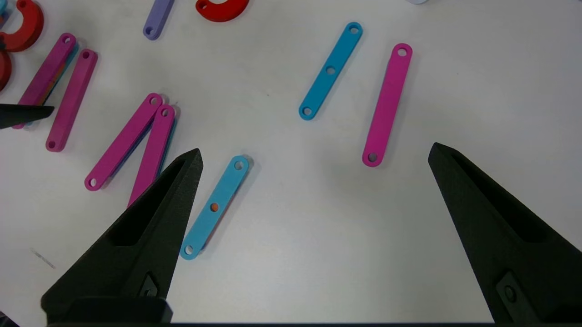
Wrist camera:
Q: Camera-to-point column 317, row 276 range?
A: The z-distance from the camera to point column 317, row 276 is 0.294 meters.
Q: Work out how far point column 317, row 276 is from point column 243, row 72.
A: The real-world distance between point column 317, row 276 and point column 243, row 72 is approximately 0.232 meters.
Q: how far is it point column 250, row 119 to point column 377, row 106
A: Point column 377, row 106 lies at a distance from point column 250, row 119 of about 0.134 meters.
Q: Of the two, point column 127, row 198 and point column 561, row 263, which one is farther back?
A: Ranking point column 127, row 198 and point column 561, row 263 by depth, the farther comes out as point column 127, row 198.
Q: 0.73 meters — is point column 302, row 208 closer than that to the camera?
A: yes
